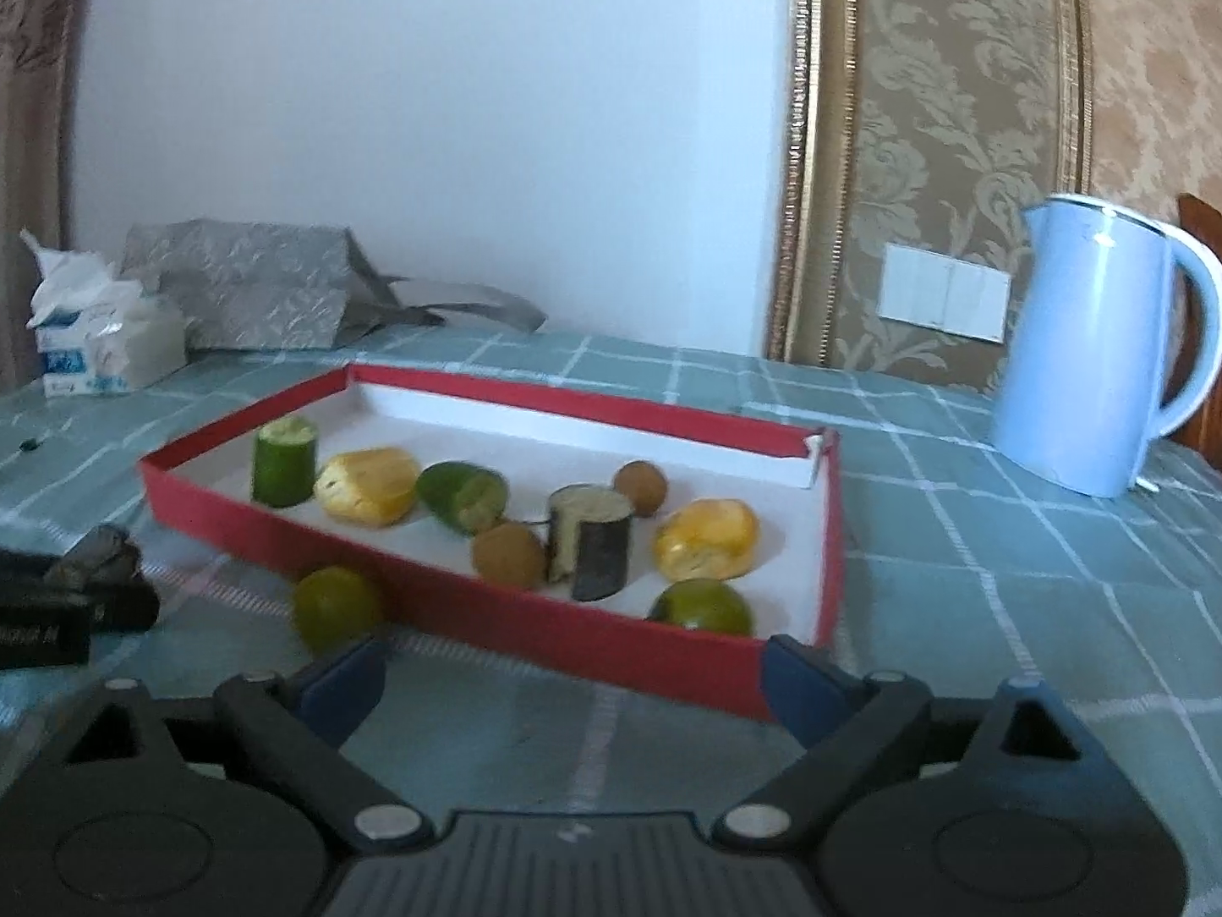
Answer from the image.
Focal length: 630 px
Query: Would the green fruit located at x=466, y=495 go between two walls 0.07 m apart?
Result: yes
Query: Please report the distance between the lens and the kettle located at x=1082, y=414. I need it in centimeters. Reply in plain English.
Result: The kettle located at x=1082, y=414 sits 37.4 cm from the camera.
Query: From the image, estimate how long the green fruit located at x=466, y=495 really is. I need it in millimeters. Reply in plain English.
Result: A ruler laid along the green fruit located at x=466, y=495 would read about 44 mm.
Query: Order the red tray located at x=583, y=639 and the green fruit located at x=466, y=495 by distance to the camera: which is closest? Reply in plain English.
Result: Between the red tray located at x=583, y=639 and the green fruit located at x=466, y=495, the one that comes first in depth is the red tray.
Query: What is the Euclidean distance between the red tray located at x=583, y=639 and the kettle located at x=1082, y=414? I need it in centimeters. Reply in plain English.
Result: The actual distance between the red tray located at x=583, y=639 and the kettle located at x=1082, y=414 is close to 44.7 cm.
